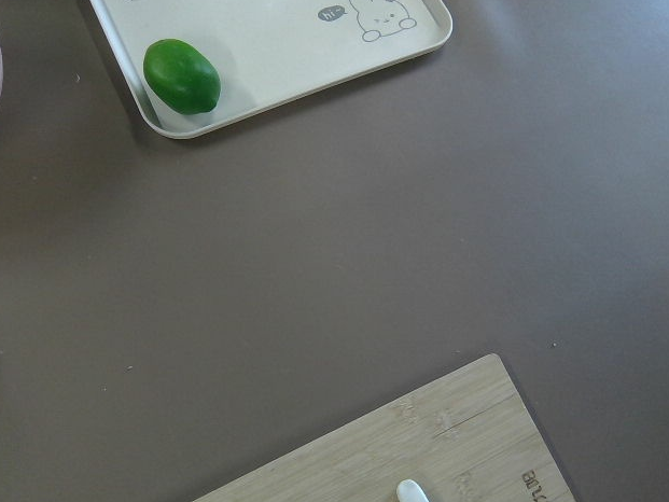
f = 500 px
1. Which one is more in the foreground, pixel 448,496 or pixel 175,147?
Pixel 448,496
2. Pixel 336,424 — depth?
35.6 cm
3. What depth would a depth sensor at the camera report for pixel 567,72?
48.9 cm
